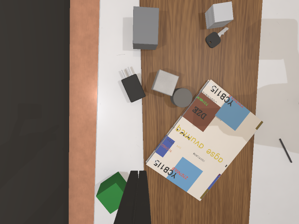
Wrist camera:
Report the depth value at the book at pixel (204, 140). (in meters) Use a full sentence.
In this image, the depth of the book at pixel (204, 140) is roughly 0.347 m.

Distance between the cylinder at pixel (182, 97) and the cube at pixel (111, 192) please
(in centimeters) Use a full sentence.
The actual distance between the cylinder at pixel (182, 97) and the cube at pixel (111, 192) is close to 21.2 cm.

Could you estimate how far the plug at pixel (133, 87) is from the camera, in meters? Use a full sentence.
In camera coordinates, the plug at pixel (133, 87) has a depth of 0.319 m.

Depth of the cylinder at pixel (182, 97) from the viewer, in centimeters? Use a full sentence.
From where the picture was taken, the cylinder at pixel (182, 97) is about 31.5 cm away.

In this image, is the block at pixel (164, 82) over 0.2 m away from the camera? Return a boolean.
true

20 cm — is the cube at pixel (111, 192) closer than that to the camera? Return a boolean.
false

